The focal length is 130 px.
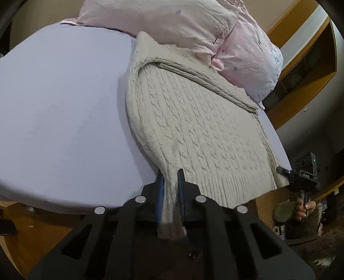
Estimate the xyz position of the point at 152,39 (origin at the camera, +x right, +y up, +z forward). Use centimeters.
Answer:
(-5.4, 28.1, 29.5)

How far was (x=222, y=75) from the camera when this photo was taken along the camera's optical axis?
1.735ft

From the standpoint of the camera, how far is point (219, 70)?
0.487 meters

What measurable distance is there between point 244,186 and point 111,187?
189 mm

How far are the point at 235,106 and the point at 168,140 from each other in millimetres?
307

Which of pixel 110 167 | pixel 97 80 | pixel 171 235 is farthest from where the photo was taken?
pixel 97 80

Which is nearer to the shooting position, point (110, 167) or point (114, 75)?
point (110, 167)

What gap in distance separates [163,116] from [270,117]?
196.0 centimetres

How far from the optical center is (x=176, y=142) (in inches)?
6.38

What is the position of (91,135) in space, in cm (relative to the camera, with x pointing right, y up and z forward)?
(-8.2, 0.5, 12.0)

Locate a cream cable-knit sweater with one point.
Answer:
(193, 119)

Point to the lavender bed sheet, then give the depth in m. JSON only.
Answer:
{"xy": [59, 111], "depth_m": 0.109}

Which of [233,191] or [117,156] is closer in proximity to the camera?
[117,156]

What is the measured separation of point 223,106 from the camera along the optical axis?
0.309 m

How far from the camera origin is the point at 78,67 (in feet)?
0.494

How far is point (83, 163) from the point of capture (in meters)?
0.102

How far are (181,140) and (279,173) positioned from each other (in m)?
0.278

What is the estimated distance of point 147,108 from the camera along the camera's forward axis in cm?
16.6

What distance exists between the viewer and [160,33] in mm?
317
